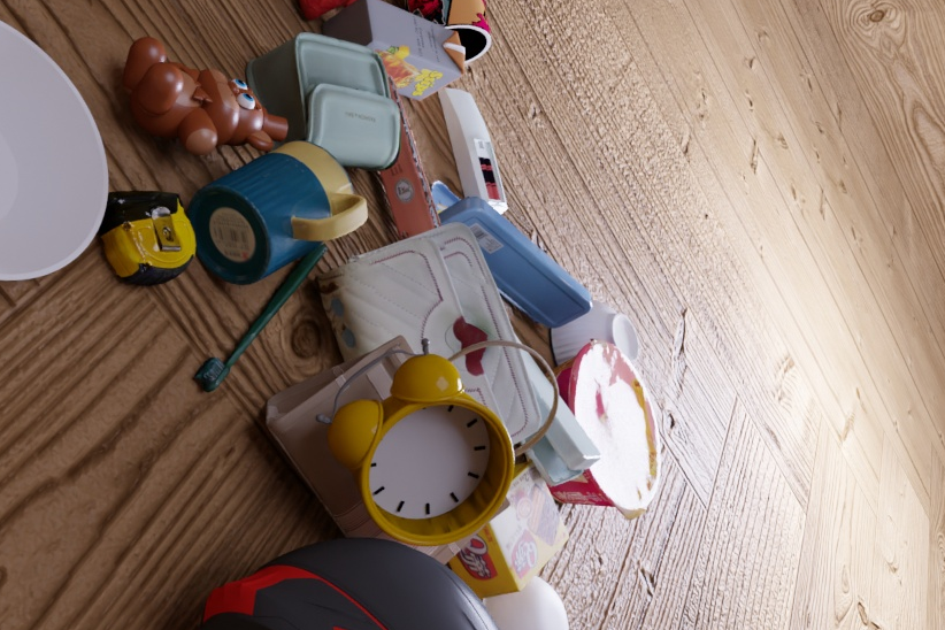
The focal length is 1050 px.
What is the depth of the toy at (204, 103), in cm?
78.0
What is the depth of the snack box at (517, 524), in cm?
94.1
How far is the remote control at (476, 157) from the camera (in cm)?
111.2
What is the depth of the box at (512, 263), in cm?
107.5
